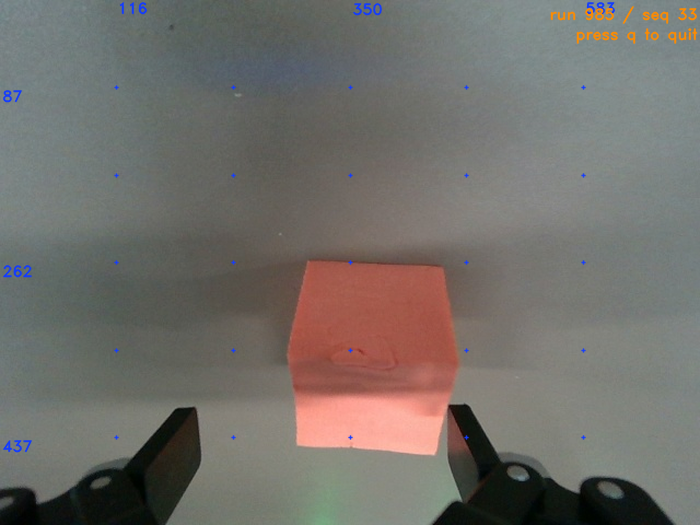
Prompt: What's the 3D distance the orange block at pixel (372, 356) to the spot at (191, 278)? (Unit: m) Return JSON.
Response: {"result_m": 0.106}

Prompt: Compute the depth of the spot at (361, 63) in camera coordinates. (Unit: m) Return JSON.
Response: {"result_m": 0.145}

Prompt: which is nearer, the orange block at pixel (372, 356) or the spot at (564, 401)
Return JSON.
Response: {"result": "orange block at pixel (372, 356)"}

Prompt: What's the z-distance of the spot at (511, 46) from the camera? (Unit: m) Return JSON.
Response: {"result_m": 0.139}

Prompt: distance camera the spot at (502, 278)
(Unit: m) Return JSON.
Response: {"result_m": 0.193}

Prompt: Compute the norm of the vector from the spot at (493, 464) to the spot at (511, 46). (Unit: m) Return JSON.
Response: {"result_m": 0.130}

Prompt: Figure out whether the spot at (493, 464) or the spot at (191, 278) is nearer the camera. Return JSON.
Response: {"result": "spot at (493, 464)"}

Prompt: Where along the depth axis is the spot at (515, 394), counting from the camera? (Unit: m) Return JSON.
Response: {"result_m": 0.238}

